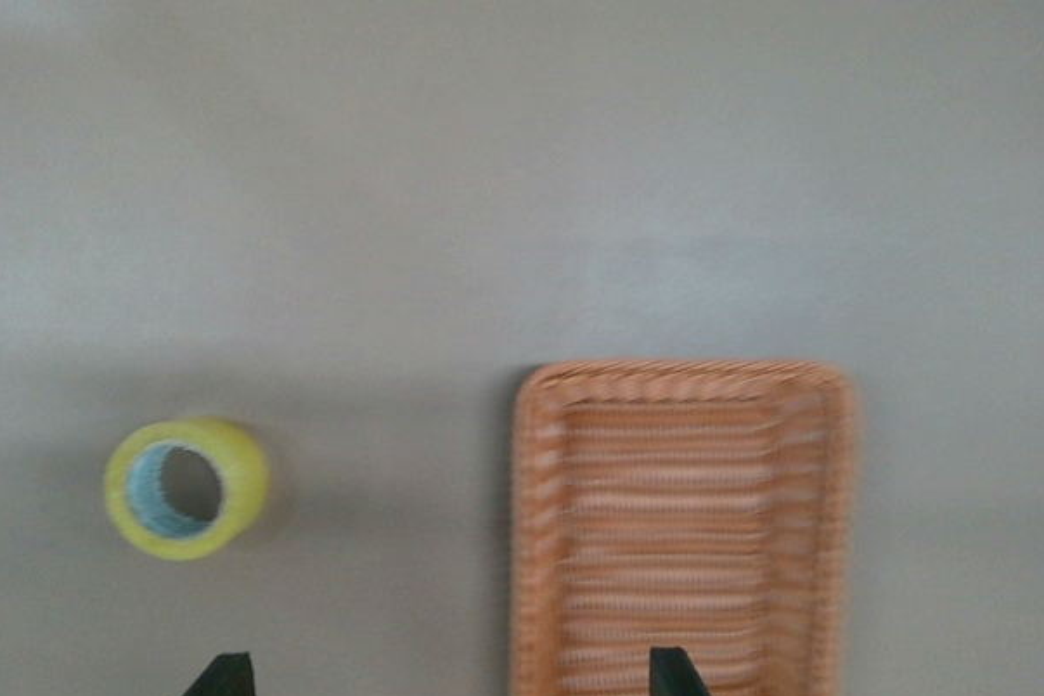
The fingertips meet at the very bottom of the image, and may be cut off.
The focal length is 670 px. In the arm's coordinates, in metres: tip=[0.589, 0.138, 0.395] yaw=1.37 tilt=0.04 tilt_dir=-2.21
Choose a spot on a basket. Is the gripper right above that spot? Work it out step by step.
Basket: pixel (684, 485)
Spot straight below the gripper: (498, 444)
Gap right in the picture: about 0.152 m
Gap up in the picture: about -0.035 m
Picture right, in the arm's axes = (cos(yaw), sin(yaw)) = (cos(1.37), sin(1.37)) = (0.199, 0.980)
Picture up, in the arm's axes = (-sin(yaw), cos(yaw)) = (-0.980, 0.199)
Move = gap right * picture right + gap up * picture up = 0.152 * (0.199, 0.980) + (-0.035) * (-0.980, 0.199) = (0.065, 0.142) m
Goal = tip + move = (0.589, 0.138) + (0.065, 0.142) = (0.654, 0.280) m
Distance to move = sqrt(0.065^2 + 0.142^2) = 0.156 m
Lined up (within 0.02 m)? 0.156 >= 0.02, so no
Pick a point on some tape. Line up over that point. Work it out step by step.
Tape: pixel (160, 528)
Spot straight below the gripper: (498, 444)
Gap right in the picture: about -0.267 m
Gap up in the picture: about -0.059 m
Picture right, in the arm's axes = (cos(yaw), sin(yaw)) = (cos(1.37), sin(1.37)) = (0.199, 0.980)
Picture up, in the arm's axes = (-sin(yaw), cos(yaw)) = (-0.980, 0.199)
Move = gap right * picture right + gap up * picture up = -0.267 * (0.199, 0.980) + (-0.059) * (-0.980, 0.199) = (0.005, -0.273) m
Goal = tip + move = (0.589, 0.138) + (0.005, -0.273) = (0.594, -0.135) m
Distance to move = sqrt(0.005^2 + (-0.273)^2) = 0.273 m
Lined up to begin with (within 0.02 m)? 0.273 >= 0.02, so no
